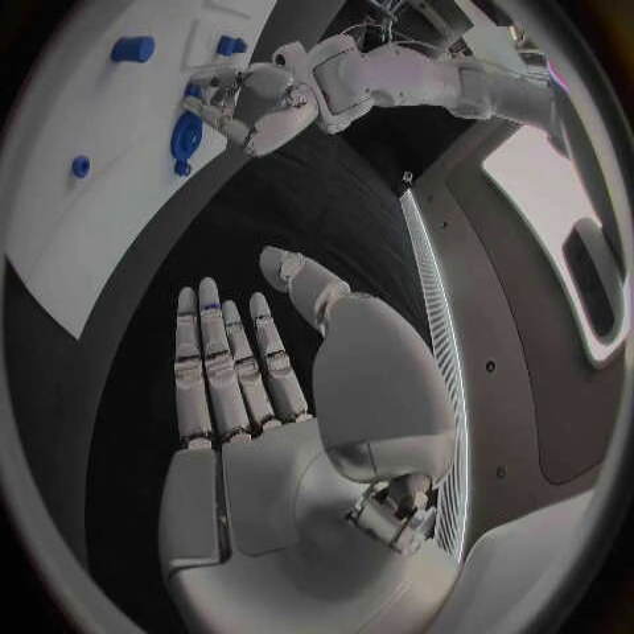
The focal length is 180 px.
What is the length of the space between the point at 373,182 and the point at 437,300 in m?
1.53

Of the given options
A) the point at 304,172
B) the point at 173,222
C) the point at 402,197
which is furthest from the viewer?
the point at 402,197

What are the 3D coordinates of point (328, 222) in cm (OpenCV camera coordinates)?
(11.6, -52.9, 118.2)

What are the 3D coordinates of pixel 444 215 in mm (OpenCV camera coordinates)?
(1665, -1010, 1727)

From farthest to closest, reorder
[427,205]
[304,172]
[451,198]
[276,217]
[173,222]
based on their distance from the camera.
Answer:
[427,205] > [451,198] > [304,172] > [276,217] > [173,222]

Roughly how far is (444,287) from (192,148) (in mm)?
2054

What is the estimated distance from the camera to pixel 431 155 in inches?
82.73

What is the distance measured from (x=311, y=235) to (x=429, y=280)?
1489 mm

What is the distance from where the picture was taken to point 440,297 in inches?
59.77

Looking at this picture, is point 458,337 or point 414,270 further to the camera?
point 414,270

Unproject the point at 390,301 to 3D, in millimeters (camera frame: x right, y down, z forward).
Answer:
(582, -86, 1239)

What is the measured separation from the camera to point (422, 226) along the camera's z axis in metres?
2.10

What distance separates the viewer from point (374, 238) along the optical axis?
1496 mm

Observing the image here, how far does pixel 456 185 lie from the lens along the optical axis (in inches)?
62.86

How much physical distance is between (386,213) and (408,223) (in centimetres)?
75.1

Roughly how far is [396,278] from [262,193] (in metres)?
1.23

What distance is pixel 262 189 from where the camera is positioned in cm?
94.4

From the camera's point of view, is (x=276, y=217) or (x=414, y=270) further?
(x=414, y=270)

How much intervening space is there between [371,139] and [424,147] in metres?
0.90

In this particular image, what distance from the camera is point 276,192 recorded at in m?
1.00

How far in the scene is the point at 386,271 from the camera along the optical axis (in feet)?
4.59

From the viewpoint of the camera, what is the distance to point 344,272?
1078 mm
